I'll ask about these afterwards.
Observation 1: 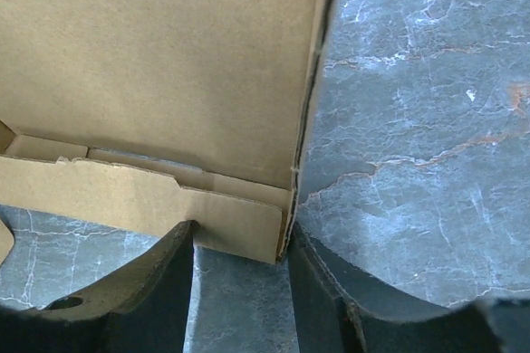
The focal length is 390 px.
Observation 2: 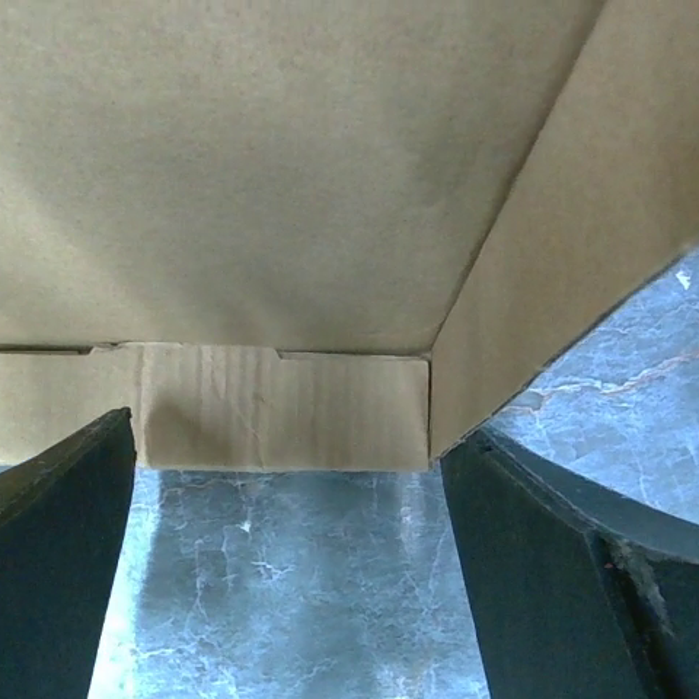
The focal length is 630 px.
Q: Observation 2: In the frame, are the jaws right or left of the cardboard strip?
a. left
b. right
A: b
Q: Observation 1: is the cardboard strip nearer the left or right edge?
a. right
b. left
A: b
